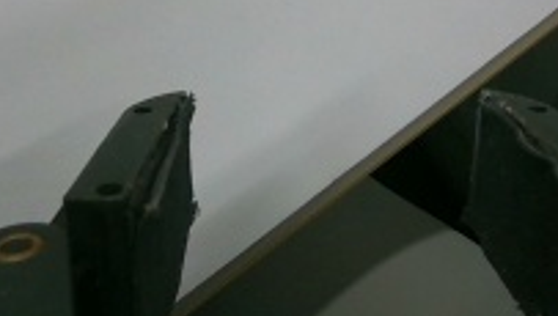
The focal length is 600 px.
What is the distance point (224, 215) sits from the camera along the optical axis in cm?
13.6

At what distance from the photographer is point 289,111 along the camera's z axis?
151 millimetres

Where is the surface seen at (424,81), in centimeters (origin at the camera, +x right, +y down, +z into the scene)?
(4.1, -2.2, 16.5)

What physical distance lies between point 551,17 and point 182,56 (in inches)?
4.69

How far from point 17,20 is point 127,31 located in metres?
0.026

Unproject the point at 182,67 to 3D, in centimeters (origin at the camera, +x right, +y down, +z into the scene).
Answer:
(-2.4, -2.3, 14.9)

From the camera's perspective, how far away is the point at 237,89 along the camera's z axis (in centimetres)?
15.0

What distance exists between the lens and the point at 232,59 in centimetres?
15.3

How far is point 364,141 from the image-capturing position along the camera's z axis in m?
0.153

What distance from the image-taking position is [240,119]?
0.479 feet

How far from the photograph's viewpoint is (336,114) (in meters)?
0.154

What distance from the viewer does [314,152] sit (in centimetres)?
14.8

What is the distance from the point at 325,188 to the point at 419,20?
0.206 ft

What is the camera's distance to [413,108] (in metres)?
0.161

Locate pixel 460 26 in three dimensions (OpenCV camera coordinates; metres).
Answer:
(0.055, -0.040, 0.176)
